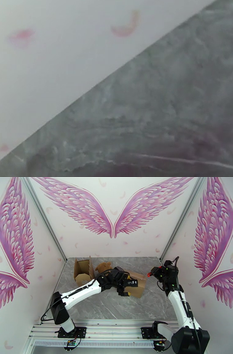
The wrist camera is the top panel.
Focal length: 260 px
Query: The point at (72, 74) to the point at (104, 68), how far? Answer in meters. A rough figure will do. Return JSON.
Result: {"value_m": 0.07}
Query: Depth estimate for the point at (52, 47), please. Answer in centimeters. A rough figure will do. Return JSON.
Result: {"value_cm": 50}
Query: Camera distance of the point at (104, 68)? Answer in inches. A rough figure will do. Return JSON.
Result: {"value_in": 22}
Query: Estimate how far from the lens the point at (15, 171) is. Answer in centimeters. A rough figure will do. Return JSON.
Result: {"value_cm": 63}
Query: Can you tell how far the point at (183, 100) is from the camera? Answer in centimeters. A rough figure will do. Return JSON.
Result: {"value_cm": 42}
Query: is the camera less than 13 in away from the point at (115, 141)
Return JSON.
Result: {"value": false}
